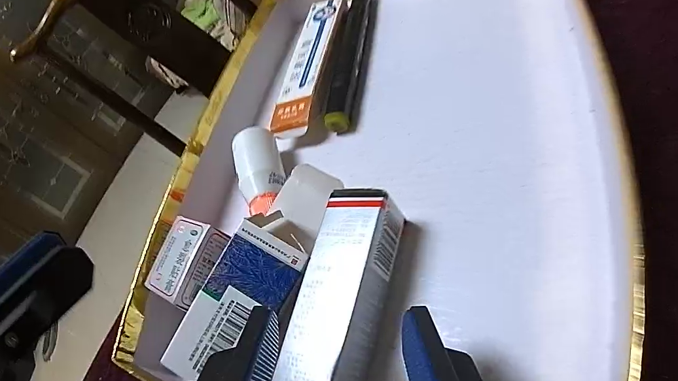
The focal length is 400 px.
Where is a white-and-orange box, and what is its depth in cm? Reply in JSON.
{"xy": [309, 66], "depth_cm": 24.4}
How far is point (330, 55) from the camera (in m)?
0.246
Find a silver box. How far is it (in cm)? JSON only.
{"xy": [345, 292], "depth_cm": 14.7}
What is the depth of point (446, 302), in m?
0.152
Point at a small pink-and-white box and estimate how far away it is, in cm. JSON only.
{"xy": [178, 263], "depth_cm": 19.1}
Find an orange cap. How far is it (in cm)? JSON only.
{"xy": [262, 203], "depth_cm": 20.3}
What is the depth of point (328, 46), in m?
0.247
